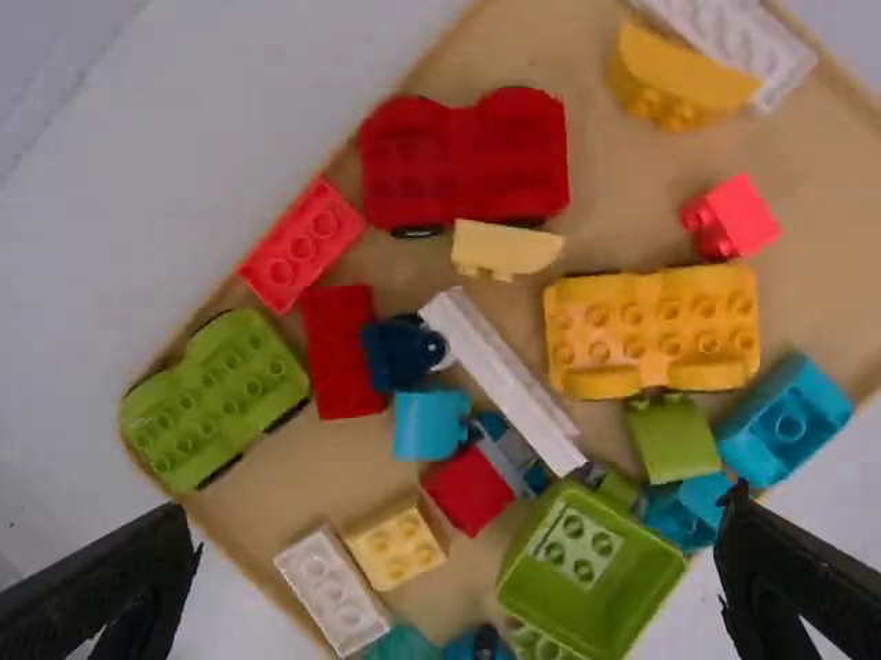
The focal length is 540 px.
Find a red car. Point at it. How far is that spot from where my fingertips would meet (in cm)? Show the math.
Where the fingertips would meet: at (455, 530), depth ≈ 9.5 cm
Red car: at (465, 157), depth ≈ 24.2 cm
Ahead = object depth - fingertip depth = 24.2 - 9.5 = 14.7 cm
Right of the fingertips ≈ 0.6 cm
Down from the fingertips ≈ -11.5 cm
Total distance = √(ahead² + right² + down²) = √(14.7² + 0.6² + (-11.5)²) = 18.7 cm
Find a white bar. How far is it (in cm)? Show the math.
Pixel: (501, 381)
Edges: (434, 297), (578, 468)
Size in pixels = √((578 - 434)² + (468 - 297)²) = 224 px
Physical size ≈ 9.9 cm
Depth = focal length × physical size / size in pixels = 540 × 9.9 / 224 = 23.9 cm
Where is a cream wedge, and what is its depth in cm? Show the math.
Pixel: (504, 250)
Edges: (452, 246), (553, 261)
Size in pixels = √((553 - 452)² + (261 - 246)²) = 102 px
Physical size ≈ 4.5 cm
Depth = focal length × physical size / size in pixels = 540 × 4.5 / 102 = 23.8 cm
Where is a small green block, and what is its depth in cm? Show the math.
Pixel: (675, 437)
Edges: (659, 399), (685, 477)
Size in pixels = √((685 - 659)² + (477 - 399)²) = 82 px
Physical size ≈ 3.8 cm
Depth = focal length × physical size / size in pixels = 540 × 3.8 / 82 = 25.0 cm
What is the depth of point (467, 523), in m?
0.26
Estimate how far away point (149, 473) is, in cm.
28.9
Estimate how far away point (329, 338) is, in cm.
26.3
